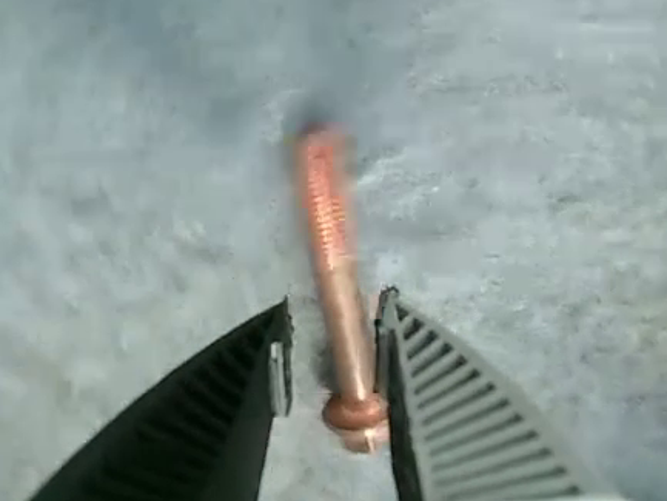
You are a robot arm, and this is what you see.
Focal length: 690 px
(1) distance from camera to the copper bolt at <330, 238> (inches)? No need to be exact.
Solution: 6 in
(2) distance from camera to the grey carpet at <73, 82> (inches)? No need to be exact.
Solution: 6 in
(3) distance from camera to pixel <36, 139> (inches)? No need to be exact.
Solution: 6 in
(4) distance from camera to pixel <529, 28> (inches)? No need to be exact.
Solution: 6 in
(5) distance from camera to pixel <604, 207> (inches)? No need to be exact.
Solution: 6 in
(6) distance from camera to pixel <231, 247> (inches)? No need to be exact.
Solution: 6 in
